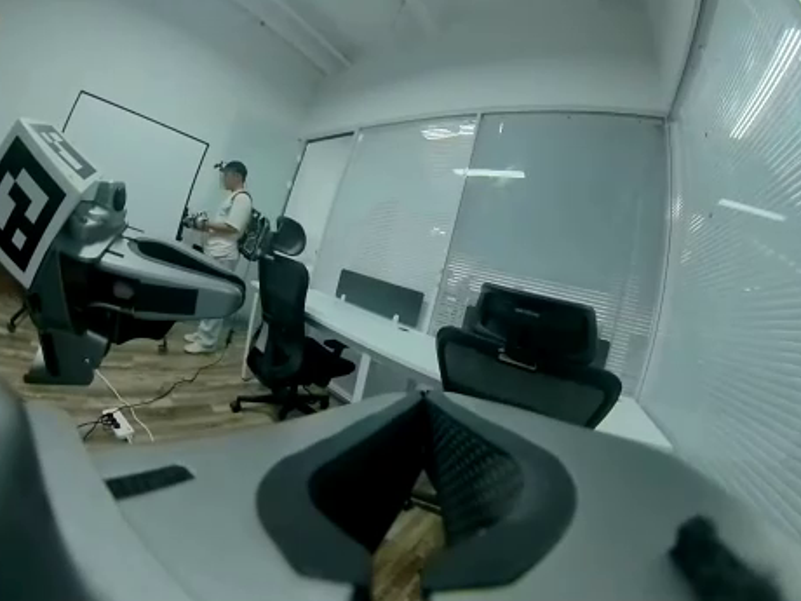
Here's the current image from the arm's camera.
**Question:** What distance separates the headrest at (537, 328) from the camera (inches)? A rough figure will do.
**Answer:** The headrest at (537, 328) sits about 23 in away.

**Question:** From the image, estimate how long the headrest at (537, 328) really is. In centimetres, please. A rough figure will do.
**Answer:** My estimate is 34 cm.

